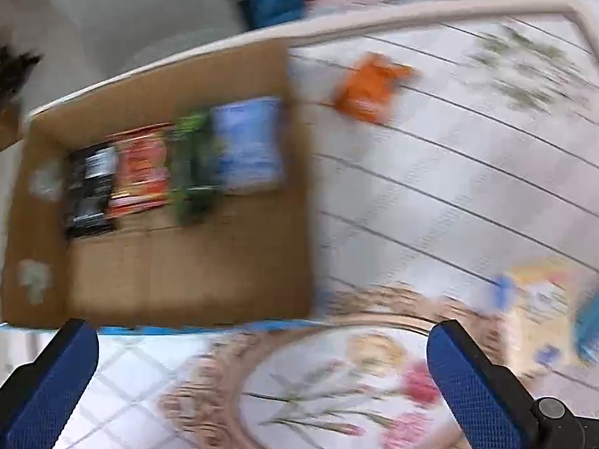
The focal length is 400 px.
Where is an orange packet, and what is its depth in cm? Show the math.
Pixel: (369, 86)
Opposite edges: (346, 73), (392, 100)
Apparent span = √((392 − 346)² + (100 − 73)²) = 53 px
Actual span ≈ 5.5 cm
Depth = focal length × actual span ÷ apparent span = 400 × 5.5 ÷ 53 = 41.5 cm
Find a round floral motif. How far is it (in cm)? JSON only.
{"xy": [329, 403], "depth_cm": 34.6}
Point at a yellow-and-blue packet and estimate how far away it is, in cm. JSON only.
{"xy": [560, 306], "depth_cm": 27.0}
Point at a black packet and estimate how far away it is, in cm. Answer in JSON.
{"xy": [90, 191], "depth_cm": 45.5}
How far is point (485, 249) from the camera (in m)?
0.346
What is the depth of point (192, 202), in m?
0.391
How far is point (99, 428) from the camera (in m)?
0.397
